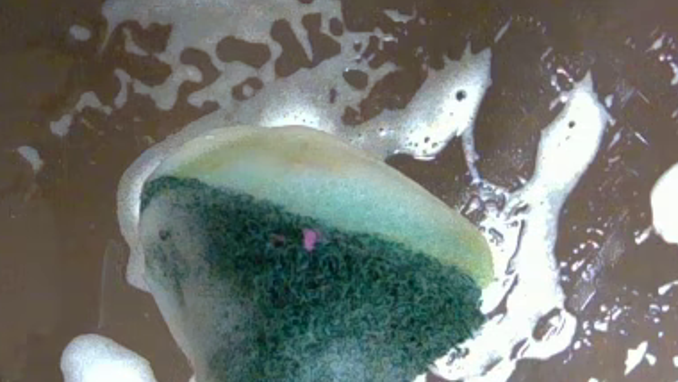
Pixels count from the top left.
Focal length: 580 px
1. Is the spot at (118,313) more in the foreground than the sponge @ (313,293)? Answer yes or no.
No
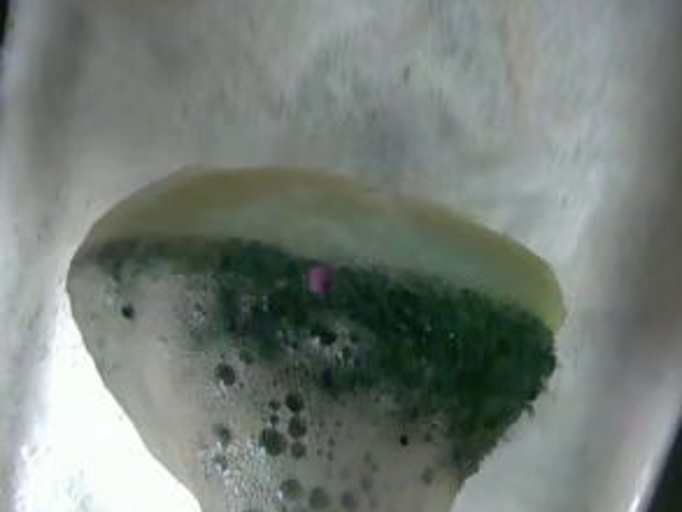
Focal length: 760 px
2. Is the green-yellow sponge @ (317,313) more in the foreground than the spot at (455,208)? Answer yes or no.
Yes
